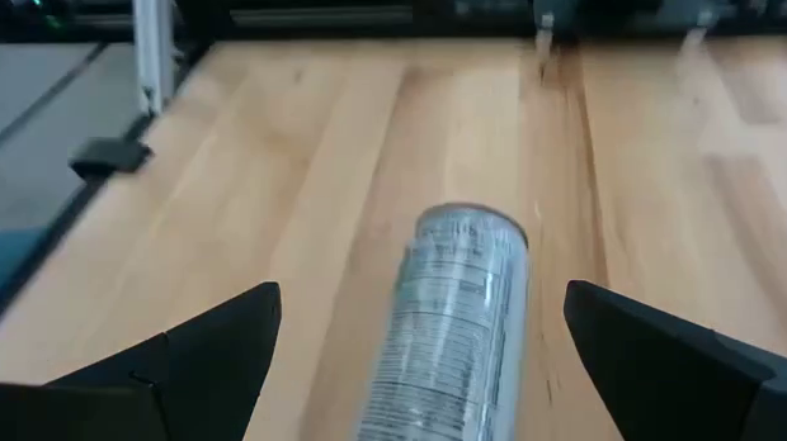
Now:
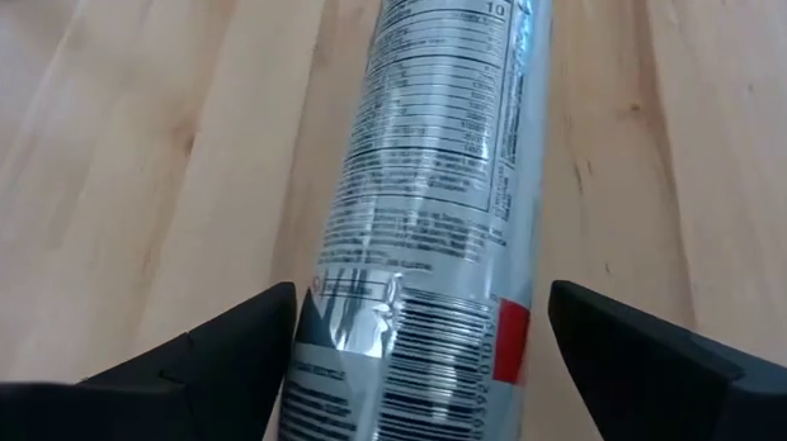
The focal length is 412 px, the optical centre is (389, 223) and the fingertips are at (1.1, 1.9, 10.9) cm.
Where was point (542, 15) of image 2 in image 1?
[518, 287]
